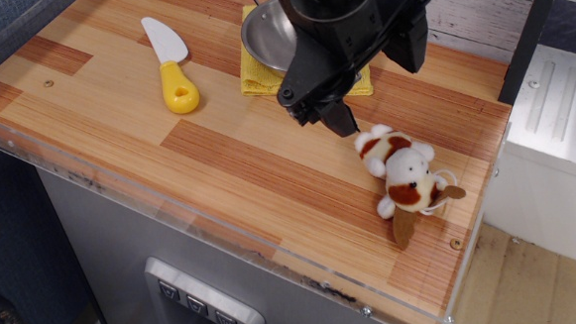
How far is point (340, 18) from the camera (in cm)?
26.2
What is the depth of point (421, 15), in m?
0.319
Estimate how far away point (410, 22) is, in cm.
32.1
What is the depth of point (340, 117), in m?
0.325
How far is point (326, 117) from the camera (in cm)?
31.6
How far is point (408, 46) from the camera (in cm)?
33.9
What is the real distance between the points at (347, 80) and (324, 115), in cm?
2.6
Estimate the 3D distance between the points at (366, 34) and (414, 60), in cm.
6.7
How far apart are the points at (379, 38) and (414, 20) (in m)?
0.021
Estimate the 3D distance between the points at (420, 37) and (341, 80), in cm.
5.2
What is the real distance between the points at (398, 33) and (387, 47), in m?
0.034
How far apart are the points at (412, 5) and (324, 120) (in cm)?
7.7
